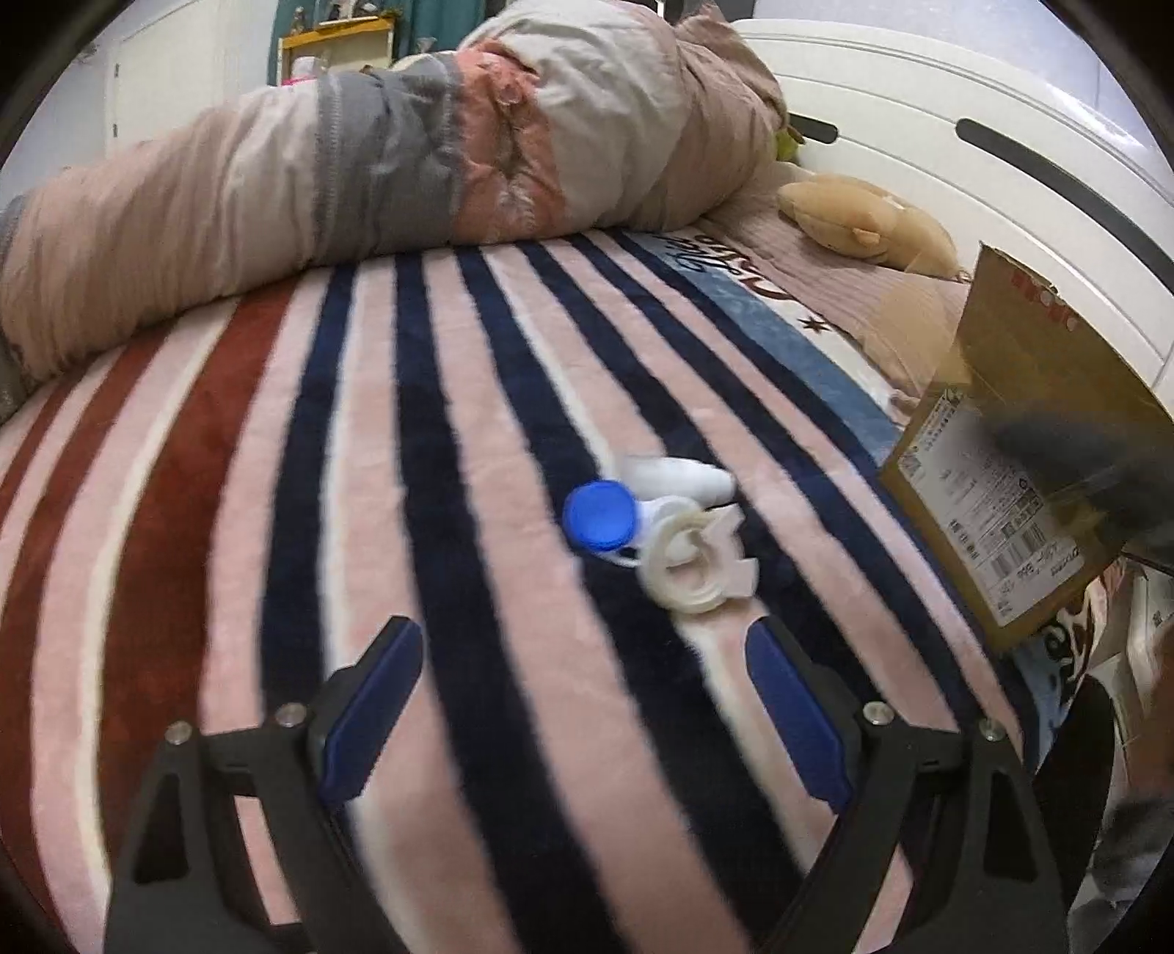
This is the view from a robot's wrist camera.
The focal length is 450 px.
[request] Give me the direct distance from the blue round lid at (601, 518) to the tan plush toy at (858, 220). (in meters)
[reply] roughly 0.476 meters
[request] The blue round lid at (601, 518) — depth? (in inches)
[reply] It's 7.5 inches away.
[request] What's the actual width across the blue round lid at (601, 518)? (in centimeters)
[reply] Somewhere near 3.2 centimeters.
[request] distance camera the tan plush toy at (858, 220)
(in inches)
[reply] That's 14.5 inches.
